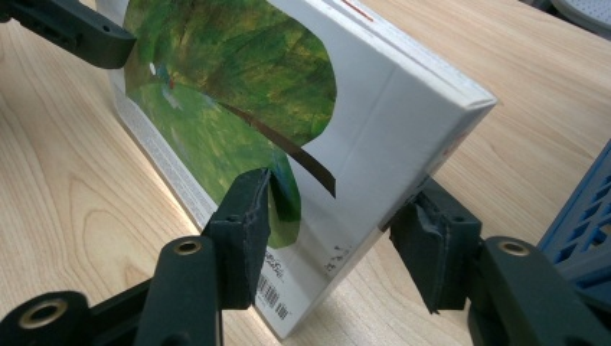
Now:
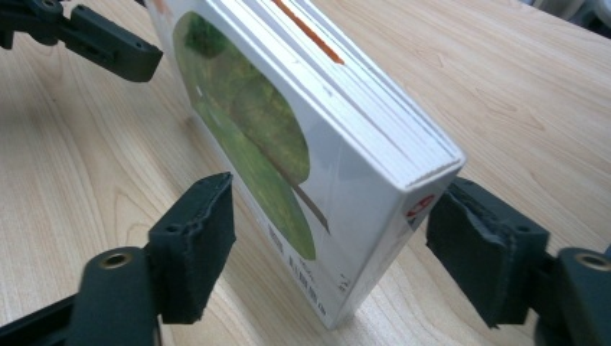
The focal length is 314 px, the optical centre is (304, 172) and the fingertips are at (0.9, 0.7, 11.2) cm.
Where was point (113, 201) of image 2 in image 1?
[67, 187]
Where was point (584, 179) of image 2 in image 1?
[539, 150]
